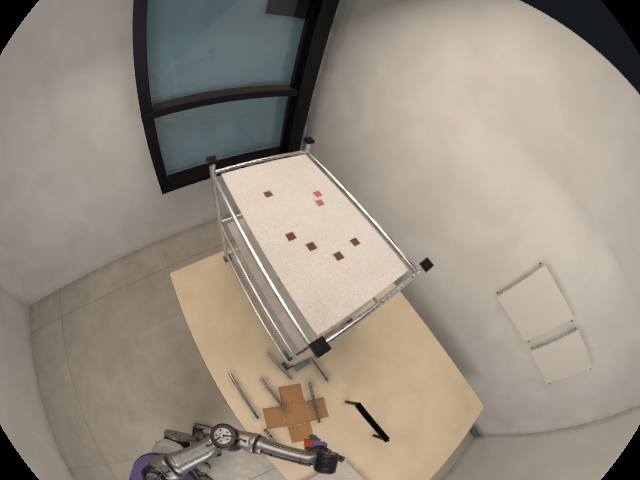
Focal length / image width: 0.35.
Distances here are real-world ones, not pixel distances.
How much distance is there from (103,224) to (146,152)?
80.2 centimetres

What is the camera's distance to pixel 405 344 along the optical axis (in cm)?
115.7

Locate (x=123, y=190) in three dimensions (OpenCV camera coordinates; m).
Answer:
(-1.565, -0.394, 1.256)

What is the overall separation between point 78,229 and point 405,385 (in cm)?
271.5

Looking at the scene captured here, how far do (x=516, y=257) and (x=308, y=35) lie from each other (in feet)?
6.319

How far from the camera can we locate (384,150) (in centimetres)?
141.7

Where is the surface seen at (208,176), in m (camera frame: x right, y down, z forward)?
(-0.893, -0.509, 1.583)

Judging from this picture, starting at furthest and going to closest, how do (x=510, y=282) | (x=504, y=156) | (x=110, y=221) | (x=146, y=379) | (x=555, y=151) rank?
(x=110, y=221)
(x=146, y=379)
(x=510, y=282)
(x=504, y=156)
(x=555, y=151)

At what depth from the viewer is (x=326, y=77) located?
1.522m

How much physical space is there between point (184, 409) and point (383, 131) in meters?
2.535

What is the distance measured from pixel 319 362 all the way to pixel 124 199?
1891 mm

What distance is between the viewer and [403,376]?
1.036 m

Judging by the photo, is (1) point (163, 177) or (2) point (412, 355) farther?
(1) point (163, 177)

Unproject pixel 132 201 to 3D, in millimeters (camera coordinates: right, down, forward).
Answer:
(-1574, -323, 1386)

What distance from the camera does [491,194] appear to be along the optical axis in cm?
92.9

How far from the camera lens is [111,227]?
1.371 meters

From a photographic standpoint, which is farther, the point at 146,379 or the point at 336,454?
the point at 146,379

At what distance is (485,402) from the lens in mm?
1226

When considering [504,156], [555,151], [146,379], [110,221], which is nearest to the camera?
[555,151]

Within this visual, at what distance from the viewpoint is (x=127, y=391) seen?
1025mm

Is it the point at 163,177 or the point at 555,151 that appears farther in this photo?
the point at 163,177

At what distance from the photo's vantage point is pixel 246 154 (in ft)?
5.922

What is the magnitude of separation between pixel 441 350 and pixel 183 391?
1910 mm
